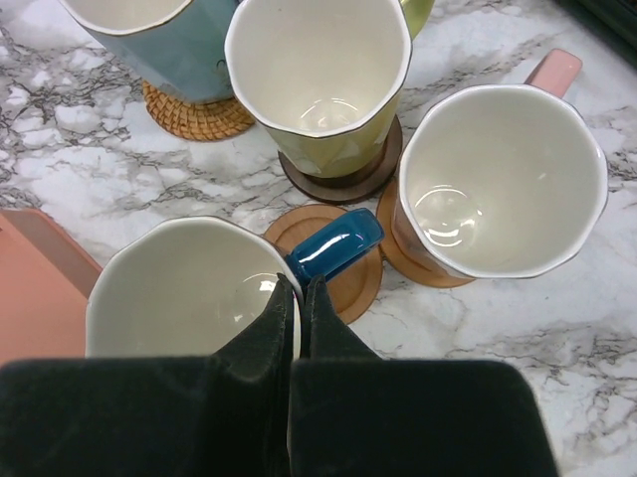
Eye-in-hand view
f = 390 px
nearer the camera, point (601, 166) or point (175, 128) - point (601, 166)
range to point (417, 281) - 269 mm
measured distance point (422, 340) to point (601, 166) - 158 mm
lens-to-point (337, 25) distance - 191 mm
